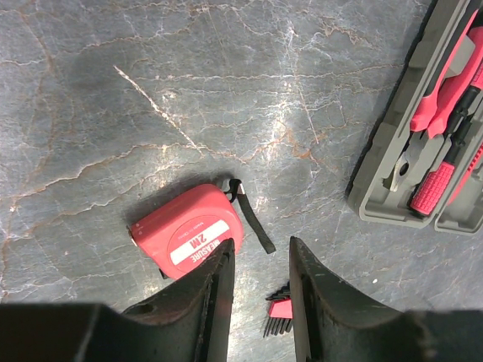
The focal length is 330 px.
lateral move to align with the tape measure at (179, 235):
0.049 metres to the left.
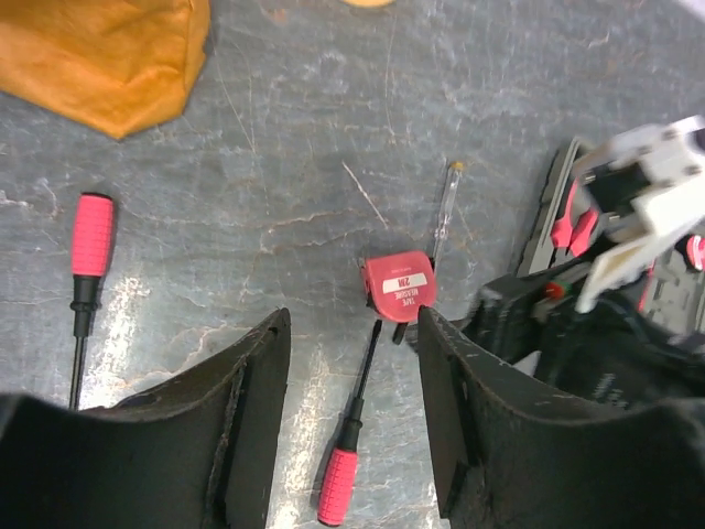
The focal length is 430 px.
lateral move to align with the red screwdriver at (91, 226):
0.175 metres to the left.
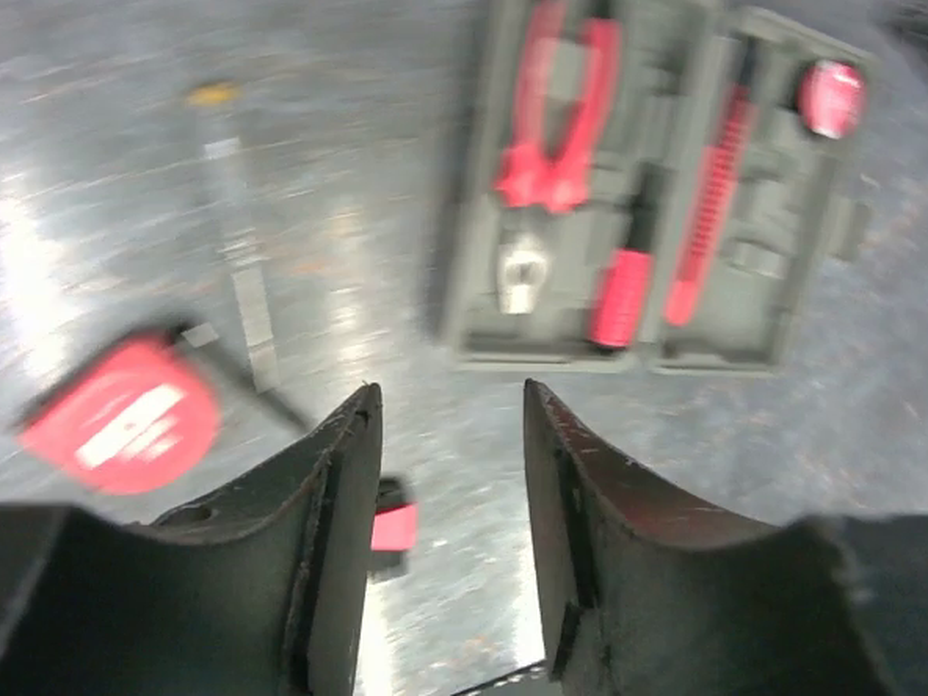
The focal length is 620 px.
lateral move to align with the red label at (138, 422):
0.129 metres to the left.
